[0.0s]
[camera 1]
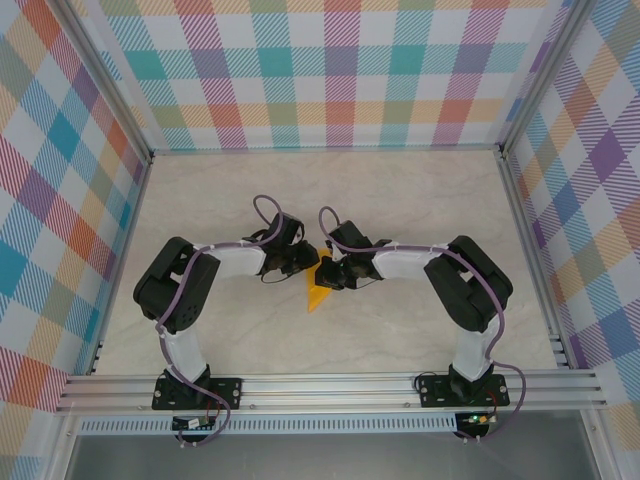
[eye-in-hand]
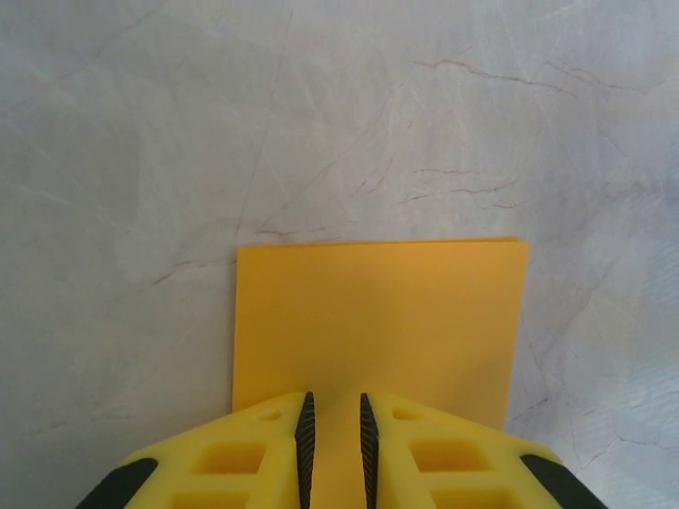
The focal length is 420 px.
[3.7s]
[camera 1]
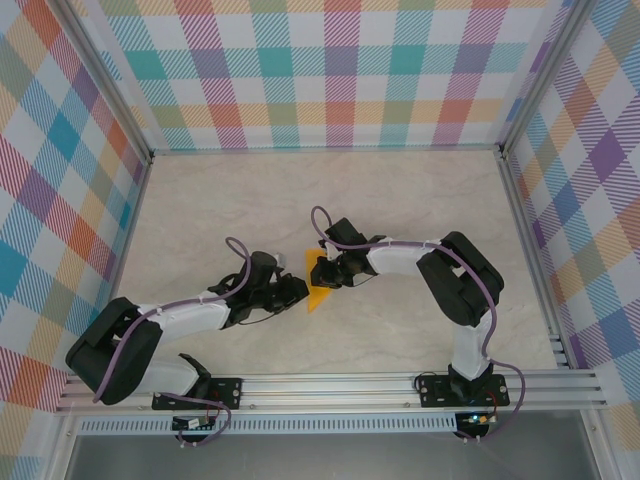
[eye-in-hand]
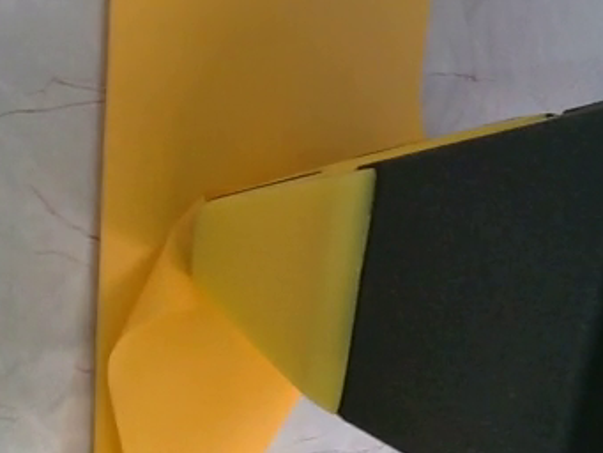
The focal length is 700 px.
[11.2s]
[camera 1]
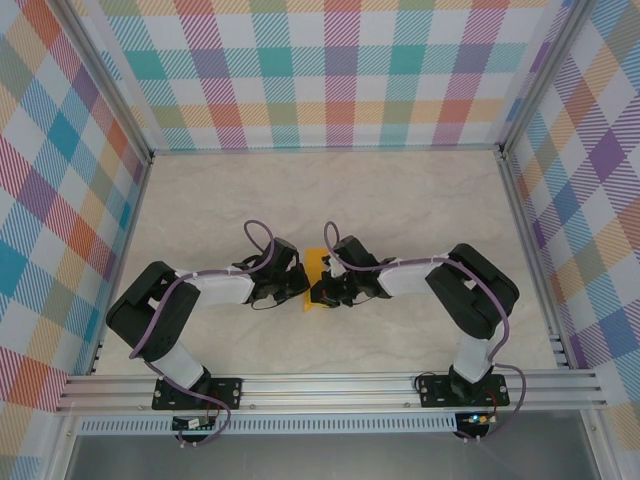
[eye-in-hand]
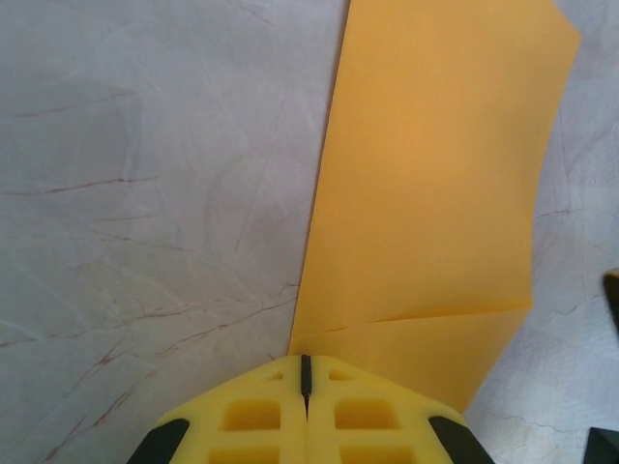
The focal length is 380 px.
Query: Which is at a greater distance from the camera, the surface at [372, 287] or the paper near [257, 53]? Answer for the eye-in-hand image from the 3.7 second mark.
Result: The paper near [257, 53].
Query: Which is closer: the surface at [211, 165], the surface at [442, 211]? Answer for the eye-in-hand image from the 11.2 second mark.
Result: The surface at [211, 165].
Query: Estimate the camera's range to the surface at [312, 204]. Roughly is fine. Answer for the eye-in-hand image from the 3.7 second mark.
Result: 100 mm.
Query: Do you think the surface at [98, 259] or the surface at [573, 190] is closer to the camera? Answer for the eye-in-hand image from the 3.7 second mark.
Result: The surface at [573, 190].
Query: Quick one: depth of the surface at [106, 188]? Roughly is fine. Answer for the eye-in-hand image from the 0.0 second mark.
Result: 66 mm.
